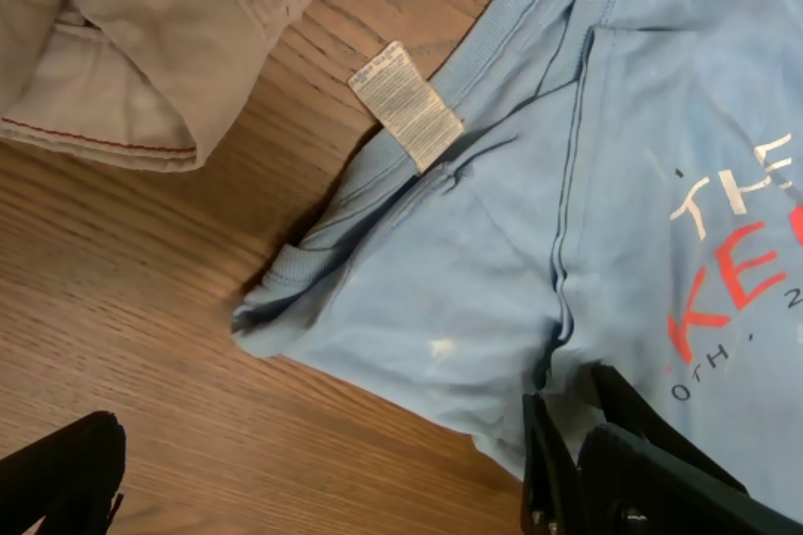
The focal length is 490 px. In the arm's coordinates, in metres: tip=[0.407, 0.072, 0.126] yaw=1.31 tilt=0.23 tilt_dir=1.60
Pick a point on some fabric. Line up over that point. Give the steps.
Fabric: at (607, 237)
Where the gripper would land: (290, 232)
Gap right in the image ≈ 0.158 m
Gap up in the image ≈ -0.010 m
Image right, in the arm's axes = (cos(yaw), sin(yaw)) = (cos(1.31), sin(1.31)) = (0.258, 0.966)
Image up, in the arm's axes = (-sin(yaw), cos(yaw)) = (-0.966, 0.258)
Move = gap right × image right + gap up × image up = 0.158 × (0.258, 0.966) + (-0.010) × (-0.966, 0.258) = (0.050, 0.150) m
Goal = tip + move = (0.407, 0.072) + (0.050, 0.150) = (0.457, 0.222) m
Distance to move = √(0.050² + 0.150²) = 0.158 m
Lined up to begin with (within 0.02 m)? 0.158 ≥ 0.02, so no
